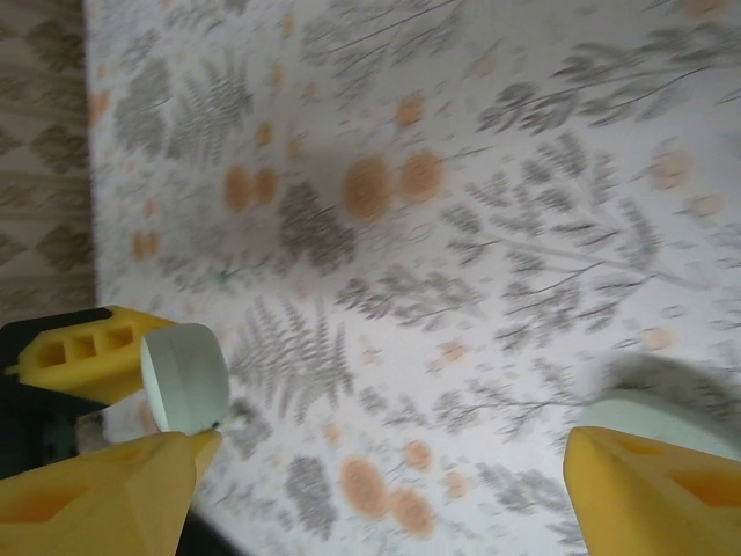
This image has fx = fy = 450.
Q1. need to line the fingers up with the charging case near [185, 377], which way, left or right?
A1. It's left for the charging case near [185, 377].

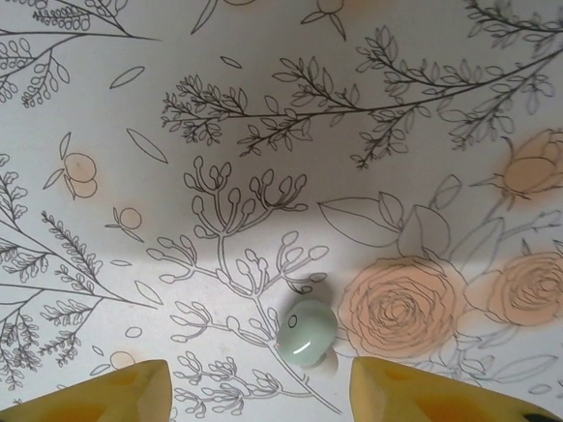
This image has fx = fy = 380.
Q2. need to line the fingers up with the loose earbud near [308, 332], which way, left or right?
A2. It's right for the loose earbud near [308, 332].

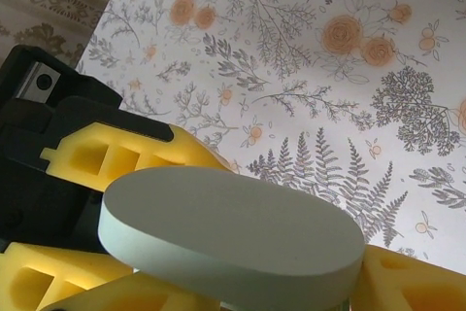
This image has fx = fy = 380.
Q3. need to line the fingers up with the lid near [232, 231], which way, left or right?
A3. It's left for the lid near [232, 231].

